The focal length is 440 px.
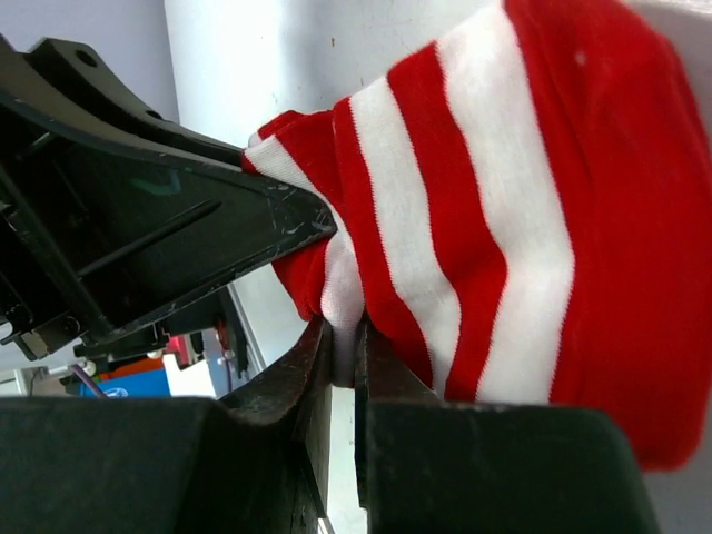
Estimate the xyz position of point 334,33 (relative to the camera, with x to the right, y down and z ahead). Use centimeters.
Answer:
(-1.0, -7.8, 14.8)

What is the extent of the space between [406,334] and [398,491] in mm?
87

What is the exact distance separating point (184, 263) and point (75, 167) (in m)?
0.044

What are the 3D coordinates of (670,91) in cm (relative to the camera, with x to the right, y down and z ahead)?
(4.3, -2.4, 6.0)

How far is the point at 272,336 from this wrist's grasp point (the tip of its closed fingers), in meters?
0.198

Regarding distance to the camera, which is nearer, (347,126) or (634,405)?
(634,405)

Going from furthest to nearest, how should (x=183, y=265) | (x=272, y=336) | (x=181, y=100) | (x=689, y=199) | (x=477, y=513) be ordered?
(x=181, y=100), (x=272, y=336), (x=183, y=265), (x=689, y=199), (x=477, y=513)

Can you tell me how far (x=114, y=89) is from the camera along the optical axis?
15.7 cm

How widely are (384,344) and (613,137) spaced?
0.215 feet

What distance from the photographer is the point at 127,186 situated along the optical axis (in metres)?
0.137

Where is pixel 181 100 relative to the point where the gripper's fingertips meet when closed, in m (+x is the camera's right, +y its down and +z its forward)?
(-0.220, -0.220, 0.385)

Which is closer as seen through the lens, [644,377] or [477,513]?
[477,513]

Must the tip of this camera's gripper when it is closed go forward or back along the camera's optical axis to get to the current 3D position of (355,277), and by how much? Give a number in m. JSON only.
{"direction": "back", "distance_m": 0.023}

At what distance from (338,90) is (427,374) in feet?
0.333

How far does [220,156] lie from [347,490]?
0.117m

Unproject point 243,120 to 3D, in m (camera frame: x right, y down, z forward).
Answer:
(-0.079, -0.093, 0.281)

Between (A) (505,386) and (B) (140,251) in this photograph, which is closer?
(A) (505,386)

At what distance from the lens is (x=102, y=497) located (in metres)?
0.029

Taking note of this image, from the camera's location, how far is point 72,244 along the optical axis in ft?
0.447

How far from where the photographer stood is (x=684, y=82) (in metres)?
0.060

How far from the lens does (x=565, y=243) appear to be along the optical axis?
7.9 centimetres

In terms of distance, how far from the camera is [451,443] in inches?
1.24

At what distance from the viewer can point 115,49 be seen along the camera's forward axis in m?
0.567

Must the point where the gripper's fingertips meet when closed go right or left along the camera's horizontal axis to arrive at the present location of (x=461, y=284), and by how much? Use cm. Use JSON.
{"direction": "right", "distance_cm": 2.8}

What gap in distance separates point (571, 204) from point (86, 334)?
5.88 inches

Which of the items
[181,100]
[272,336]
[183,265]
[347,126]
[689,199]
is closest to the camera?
[689,199]

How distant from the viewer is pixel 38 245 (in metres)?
0.133
